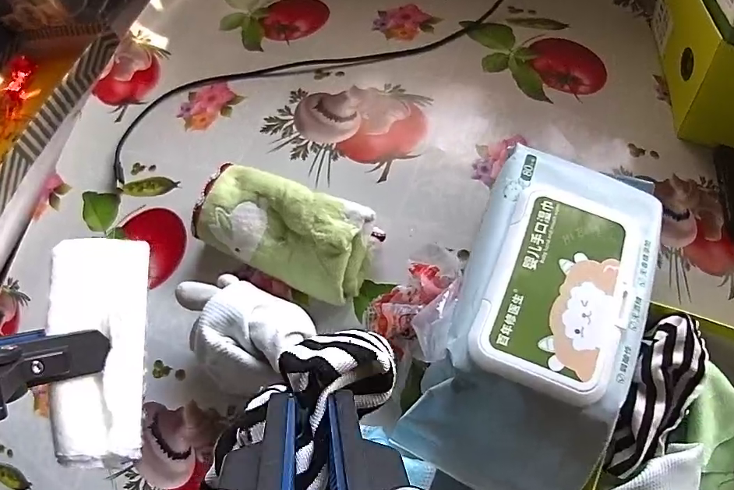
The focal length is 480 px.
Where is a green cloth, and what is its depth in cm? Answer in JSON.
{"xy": [312, 239], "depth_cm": 26.2}
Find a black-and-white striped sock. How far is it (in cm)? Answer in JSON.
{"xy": [351, 359], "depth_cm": 12.4}
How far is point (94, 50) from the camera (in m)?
0.445
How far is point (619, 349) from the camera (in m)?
0.171
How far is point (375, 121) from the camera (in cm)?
32.9
